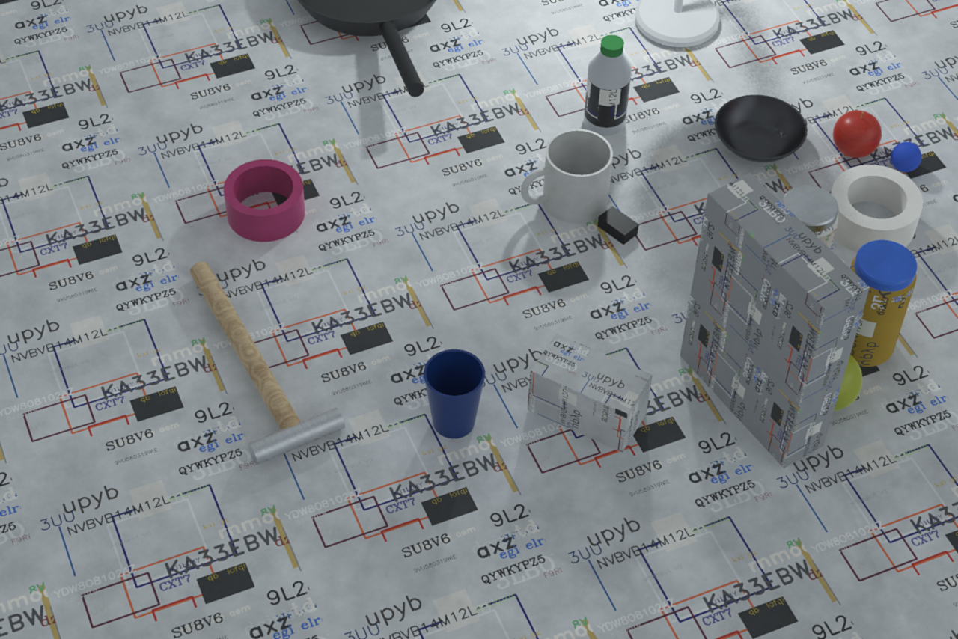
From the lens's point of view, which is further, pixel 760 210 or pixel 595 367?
pixel 595 367

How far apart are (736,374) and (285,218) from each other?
601 millimetres

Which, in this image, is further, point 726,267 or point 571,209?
point 571,209

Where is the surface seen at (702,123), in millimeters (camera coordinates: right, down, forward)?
(303, -265, 2379)

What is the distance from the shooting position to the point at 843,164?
2335 millimetres

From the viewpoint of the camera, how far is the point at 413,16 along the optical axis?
245.9 cm

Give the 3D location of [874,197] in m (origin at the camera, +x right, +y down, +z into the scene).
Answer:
(0.514, -0.159, 2.284)

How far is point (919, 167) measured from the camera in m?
2.333

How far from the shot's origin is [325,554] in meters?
1.933

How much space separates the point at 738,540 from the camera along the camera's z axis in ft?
6.413

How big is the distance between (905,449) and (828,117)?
553 mm

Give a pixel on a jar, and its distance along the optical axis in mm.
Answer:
(883, 298), 2012 mm

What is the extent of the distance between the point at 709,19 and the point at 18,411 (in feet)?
3.633

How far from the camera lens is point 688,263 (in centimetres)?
221.8

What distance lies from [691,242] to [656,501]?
0.402 meters

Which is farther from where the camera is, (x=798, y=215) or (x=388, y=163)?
(x=388, y=163)

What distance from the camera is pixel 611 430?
6.585 feet

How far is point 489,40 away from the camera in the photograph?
8.133 feet
